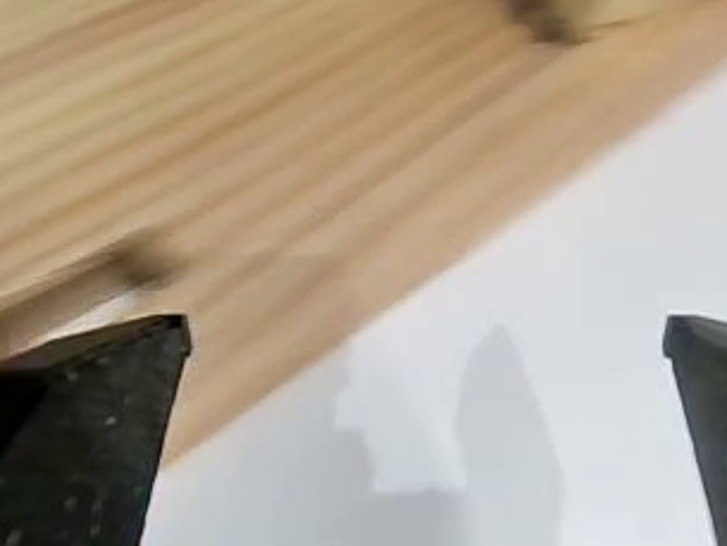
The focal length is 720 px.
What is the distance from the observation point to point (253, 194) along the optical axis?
136 mm

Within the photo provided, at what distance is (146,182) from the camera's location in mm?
138

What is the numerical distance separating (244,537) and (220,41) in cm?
9.6

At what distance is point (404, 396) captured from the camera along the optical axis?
0.14 metres

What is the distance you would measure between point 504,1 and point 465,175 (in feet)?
0.15

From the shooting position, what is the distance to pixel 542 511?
0.13 metres

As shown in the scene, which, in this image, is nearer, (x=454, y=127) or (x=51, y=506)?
(x=51, y=506)

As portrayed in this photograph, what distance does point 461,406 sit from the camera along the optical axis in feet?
0.46

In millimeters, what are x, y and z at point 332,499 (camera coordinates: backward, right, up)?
(-132, -5, -41)

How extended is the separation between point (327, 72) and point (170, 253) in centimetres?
4.8

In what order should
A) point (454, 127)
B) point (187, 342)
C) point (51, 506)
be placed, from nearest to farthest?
point (51, 506) → point (187, 342) → point (454, 127)

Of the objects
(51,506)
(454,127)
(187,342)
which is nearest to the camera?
(51,506)

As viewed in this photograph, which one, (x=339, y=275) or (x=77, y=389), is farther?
(x=339, y=275)

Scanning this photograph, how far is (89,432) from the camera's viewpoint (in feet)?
0.26

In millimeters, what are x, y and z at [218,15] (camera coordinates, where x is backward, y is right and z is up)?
(-157, -29, 53)

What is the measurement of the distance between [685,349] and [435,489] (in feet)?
0.19

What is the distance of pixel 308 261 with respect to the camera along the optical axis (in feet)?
0.43

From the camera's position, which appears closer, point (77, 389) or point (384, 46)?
point (77, 389)

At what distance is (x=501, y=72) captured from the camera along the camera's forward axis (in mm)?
147

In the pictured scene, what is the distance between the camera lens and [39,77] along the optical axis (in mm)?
150

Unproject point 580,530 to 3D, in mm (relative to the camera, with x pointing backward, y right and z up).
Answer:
(-126, 39, -47)

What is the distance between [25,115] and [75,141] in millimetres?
12
